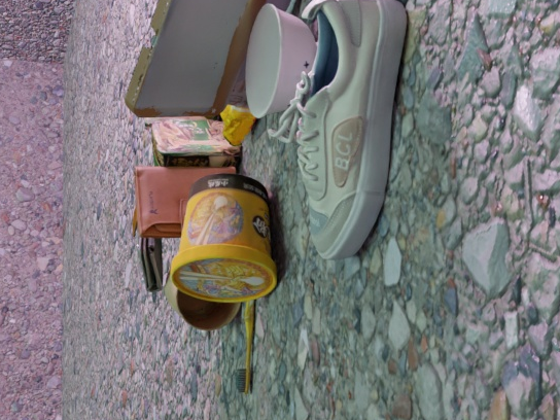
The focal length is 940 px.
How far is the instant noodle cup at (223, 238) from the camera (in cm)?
107.8
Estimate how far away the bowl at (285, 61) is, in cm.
97.7
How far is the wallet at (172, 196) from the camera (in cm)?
117.6
